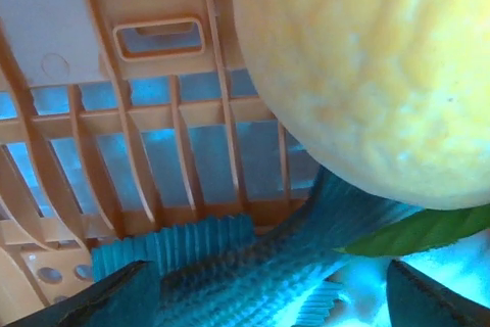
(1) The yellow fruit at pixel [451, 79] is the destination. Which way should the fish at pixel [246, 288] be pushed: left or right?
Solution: right
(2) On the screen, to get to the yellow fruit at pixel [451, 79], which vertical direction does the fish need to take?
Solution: up
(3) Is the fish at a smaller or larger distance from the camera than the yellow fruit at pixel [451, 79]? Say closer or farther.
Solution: farther
